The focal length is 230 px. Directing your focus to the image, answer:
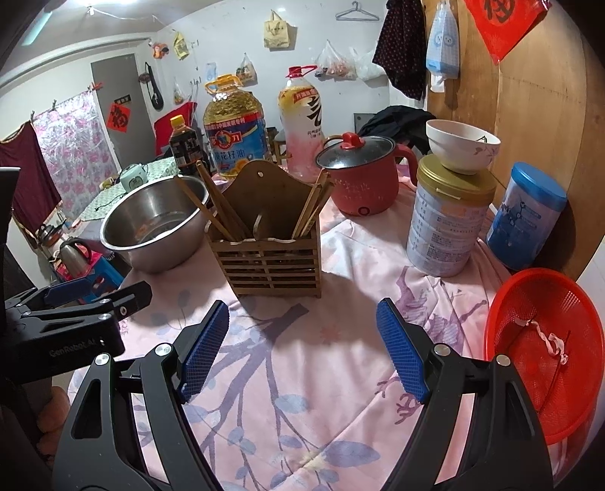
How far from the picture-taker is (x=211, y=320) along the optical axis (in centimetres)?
10.4

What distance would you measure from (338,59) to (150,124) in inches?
98.66

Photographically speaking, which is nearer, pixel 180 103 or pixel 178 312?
pixel 178 312

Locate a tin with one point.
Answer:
(449, 223)

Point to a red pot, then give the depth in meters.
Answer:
[362, 177], 0.403 meters

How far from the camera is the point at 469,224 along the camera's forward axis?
10.69 inches

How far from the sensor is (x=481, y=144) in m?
0.20

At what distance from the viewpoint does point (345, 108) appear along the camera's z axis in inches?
85.51

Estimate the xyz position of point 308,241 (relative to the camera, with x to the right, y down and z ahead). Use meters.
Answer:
(0.007, 0.000, 0.278)

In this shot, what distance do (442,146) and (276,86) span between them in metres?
2.46

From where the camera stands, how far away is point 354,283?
0.36 metres

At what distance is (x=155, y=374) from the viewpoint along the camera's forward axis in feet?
0.21

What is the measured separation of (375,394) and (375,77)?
8.320 feet

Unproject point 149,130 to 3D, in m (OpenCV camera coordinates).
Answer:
(-2.069, -1.504, 2.371)

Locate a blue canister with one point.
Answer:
(525, 215)

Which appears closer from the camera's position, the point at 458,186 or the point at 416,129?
the point at 458,186

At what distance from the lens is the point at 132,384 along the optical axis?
0.199ft

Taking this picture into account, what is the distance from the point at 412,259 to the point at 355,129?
7.676 feet

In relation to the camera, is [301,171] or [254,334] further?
[301,171]

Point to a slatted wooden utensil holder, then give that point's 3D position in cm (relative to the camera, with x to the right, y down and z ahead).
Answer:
(270,260), at (-4.3, 2.6, 30.9)

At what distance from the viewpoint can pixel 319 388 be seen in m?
0.24

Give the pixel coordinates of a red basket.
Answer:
[545,347]
